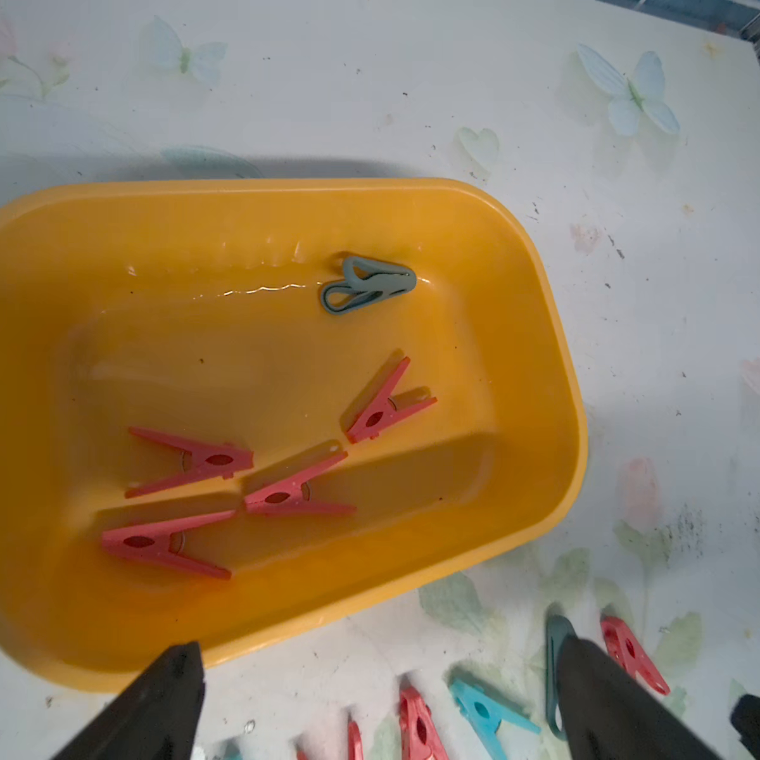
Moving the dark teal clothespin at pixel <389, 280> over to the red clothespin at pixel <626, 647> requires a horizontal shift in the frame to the right.
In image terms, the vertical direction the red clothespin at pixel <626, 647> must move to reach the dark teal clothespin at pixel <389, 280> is up.
